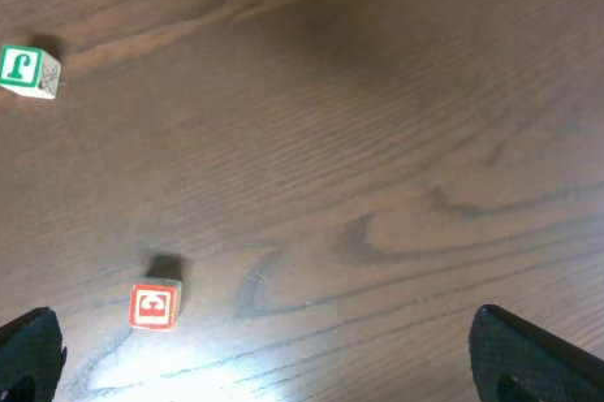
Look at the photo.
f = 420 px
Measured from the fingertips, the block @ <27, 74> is 288 millimeters away.
